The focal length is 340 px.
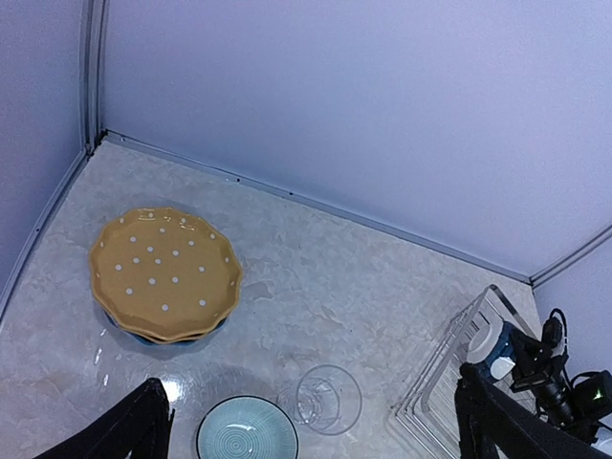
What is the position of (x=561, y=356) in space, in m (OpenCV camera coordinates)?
(0.404, 0.200, 0.403)

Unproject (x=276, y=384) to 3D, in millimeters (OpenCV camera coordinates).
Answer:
(-40, 204, 415)

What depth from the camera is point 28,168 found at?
1.126ft

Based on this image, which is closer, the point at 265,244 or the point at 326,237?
the point at 265,244

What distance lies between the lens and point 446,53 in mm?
402

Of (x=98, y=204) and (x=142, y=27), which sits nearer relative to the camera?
(x=142, y=27)

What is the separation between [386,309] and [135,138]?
0.544 metres

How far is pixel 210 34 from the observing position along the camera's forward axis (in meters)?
0.400

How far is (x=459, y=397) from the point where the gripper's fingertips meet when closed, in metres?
0.047

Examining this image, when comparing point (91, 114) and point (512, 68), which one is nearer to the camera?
point (512, 68)

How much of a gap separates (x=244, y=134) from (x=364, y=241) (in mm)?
294

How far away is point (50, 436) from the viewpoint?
0.834ft

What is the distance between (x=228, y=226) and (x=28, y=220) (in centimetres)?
32.0

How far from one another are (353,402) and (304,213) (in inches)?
13.02

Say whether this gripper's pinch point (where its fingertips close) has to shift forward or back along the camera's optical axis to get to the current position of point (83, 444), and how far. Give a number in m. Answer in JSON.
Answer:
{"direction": "back", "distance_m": 0.040}

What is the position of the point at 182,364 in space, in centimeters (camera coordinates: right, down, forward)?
(-15.5, 16.7, 37.9)

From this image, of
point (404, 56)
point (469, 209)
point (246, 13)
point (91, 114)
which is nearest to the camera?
point (246, 13)

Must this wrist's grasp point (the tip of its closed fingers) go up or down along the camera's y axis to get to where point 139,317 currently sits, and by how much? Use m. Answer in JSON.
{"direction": "down", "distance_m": 0.047}

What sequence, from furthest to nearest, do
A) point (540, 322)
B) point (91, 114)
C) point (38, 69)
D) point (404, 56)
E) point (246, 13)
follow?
1. point (540, 322)
2. point (91, 114)
3. point (404, 56)
4. point (246, 13)
5. point (38, 69)

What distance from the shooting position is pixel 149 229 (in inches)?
16.53

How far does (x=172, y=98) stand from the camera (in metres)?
0.482

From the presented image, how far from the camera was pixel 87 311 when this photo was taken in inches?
14.15

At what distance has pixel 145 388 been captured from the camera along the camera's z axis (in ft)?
0.274

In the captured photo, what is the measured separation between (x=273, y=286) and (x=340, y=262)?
138 millimetres

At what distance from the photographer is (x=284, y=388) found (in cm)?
41.6

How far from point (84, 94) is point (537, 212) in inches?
36.59

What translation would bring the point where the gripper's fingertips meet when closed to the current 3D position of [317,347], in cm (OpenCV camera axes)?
(1.5, 11.9, 37.6)
